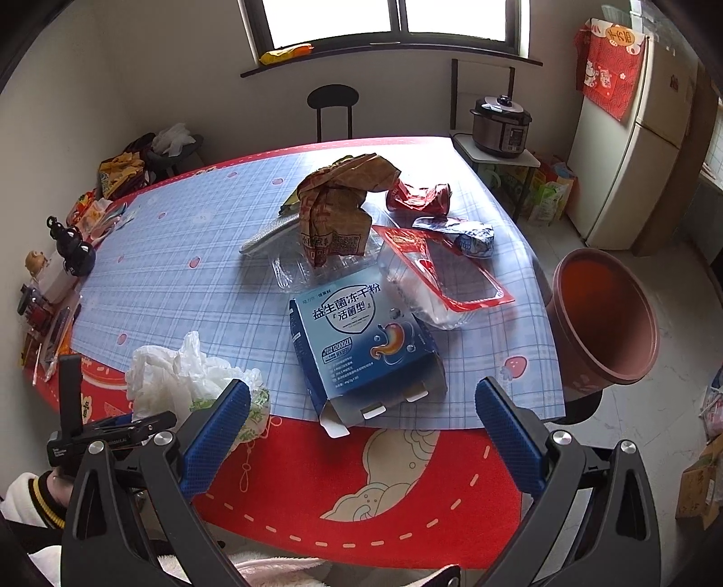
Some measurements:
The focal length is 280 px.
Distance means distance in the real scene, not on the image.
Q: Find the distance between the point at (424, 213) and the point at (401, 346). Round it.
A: 21 cm
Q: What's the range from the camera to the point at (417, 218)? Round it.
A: 42 cm
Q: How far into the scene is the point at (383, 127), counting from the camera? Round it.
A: 129 cm
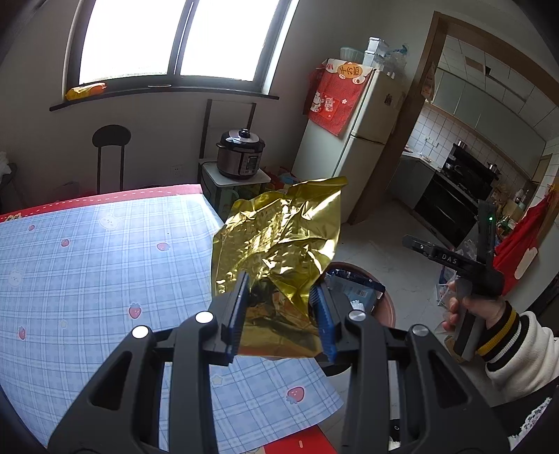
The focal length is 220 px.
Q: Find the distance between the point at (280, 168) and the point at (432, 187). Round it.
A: 222 cm
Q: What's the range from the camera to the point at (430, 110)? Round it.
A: 251 cm
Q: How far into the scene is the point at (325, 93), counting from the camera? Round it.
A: 135 cm
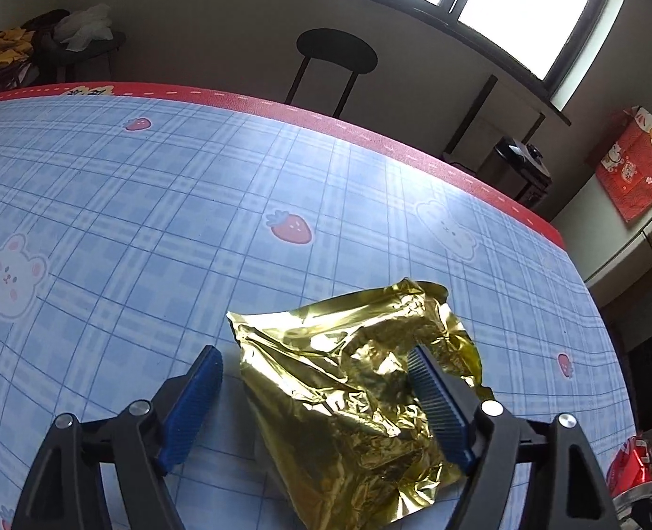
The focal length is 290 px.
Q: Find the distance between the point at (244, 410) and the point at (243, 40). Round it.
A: 106 cm
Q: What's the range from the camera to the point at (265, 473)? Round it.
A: 10 cm
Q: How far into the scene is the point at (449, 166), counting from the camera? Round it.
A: 32 cm
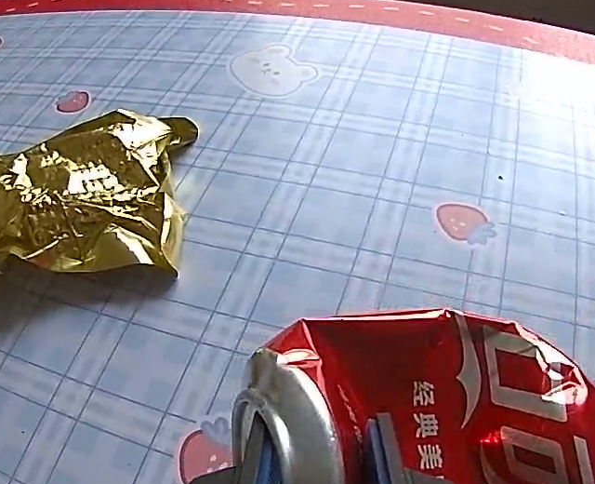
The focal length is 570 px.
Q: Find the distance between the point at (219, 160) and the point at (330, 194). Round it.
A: 7 cm
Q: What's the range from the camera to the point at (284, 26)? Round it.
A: 41 cm
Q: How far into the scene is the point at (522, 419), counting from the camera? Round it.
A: 11 cm
